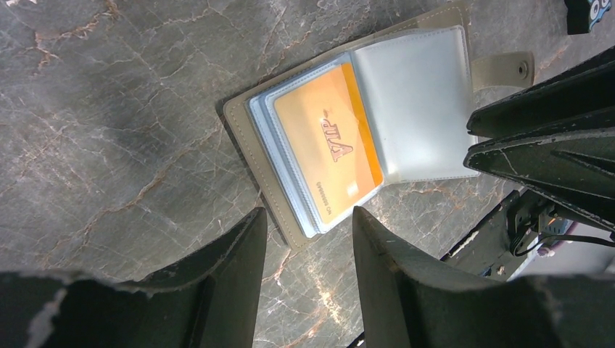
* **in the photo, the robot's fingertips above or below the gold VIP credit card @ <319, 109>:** below
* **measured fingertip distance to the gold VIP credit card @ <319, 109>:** 6.2 centimetres
